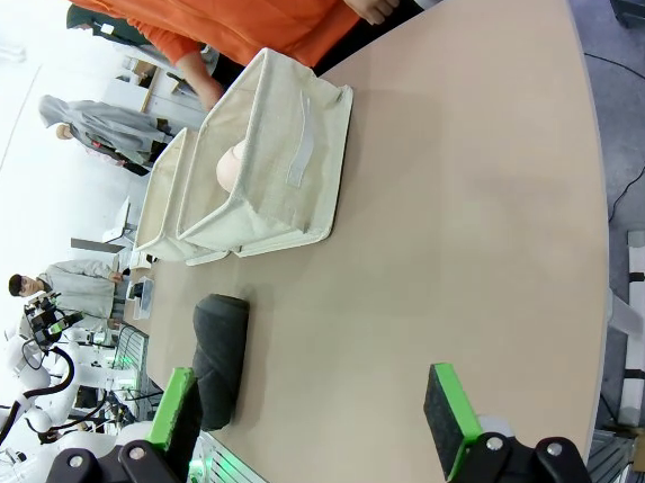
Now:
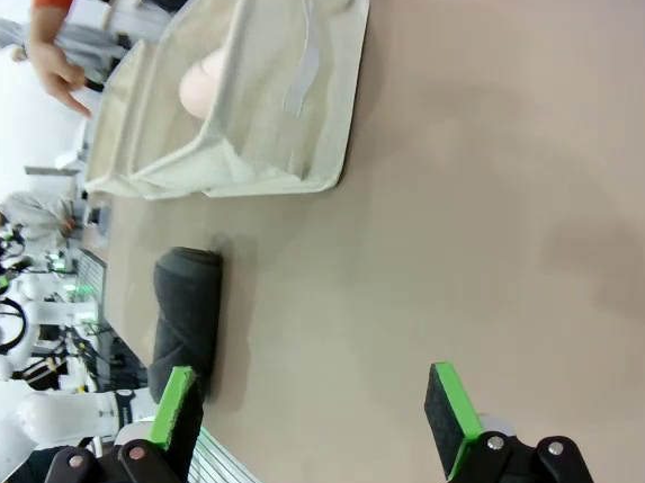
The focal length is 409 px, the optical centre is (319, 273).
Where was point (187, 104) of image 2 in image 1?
[222, 182]
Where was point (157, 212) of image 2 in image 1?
[197, 276]
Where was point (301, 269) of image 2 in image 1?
[305, 302]
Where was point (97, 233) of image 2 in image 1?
[139, 307]
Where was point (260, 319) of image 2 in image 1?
[276, 346]
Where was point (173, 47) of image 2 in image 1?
[210, 136]
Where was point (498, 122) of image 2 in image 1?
[430, 175]
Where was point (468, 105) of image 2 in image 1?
[413, 167]
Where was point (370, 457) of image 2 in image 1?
[353, 438]
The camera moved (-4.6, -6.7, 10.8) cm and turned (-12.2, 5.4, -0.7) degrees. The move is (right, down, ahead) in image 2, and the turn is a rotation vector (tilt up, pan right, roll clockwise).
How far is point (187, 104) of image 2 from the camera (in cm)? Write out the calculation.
In image 1: (222, 182)
Lens distortion: too large to triangulate
Depth ≈ 47.6 cm
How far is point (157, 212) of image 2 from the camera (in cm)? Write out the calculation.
In image 1: (197, 276)
Lens distortion: too large to triangulate
Depth ≈ 71.5 cm
